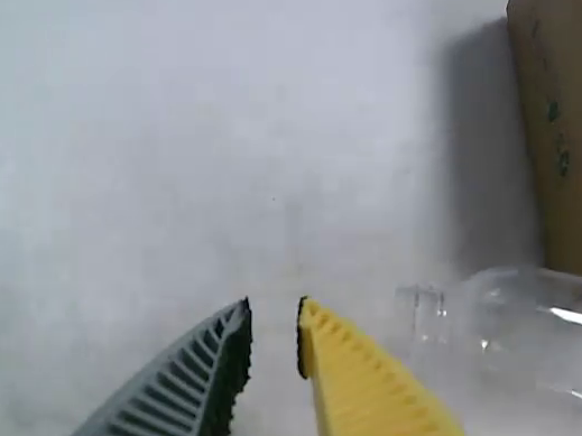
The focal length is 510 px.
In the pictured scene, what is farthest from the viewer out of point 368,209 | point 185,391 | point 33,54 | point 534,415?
point 33,54

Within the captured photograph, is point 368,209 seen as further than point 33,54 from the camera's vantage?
No

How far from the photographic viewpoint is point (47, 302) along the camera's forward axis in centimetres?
17.1

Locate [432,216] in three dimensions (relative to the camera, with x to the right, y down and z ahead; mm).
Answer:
(53, 0, 189)

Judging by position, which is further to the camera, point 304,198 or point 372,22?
point 372,22

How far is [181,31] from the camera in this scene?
25.1 centimetres

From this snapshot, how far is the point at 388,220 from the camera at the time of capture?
7.41 inches

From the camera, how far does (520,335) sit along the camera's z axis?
0.16 m

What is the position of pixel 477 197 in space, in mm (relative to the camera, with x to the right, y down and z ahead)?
(71, -8, 195)

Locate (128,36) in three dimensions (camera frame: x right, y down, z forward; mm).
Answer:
(-80, -89, 249)

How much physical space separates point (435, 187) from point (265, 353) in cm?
9.1

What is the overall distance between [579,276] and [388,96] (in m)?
0.11

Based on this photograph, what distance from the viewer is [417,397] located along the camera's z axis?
0.314 feet

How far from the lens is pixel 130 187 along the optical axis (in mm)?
197

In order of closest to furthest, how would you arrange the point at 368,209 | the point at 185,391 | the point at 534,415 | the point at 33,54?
the point at 185,391
the point at 534,415
the point at 368,209
the point at 33,54

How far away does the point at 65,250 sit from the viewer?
0.18m

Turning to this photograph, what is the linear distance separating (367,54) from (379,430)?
0.628 ft

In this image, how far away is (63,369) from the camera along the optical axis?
0.522 ft

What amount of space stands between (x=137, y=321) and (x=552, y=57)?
182 mm

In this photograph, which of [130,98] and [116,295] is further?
[130,98]

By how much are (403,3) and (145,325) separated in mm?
203

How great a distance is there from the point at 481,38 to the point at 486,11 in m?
0.02

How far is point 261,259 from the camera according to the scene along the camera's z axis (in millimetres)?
179
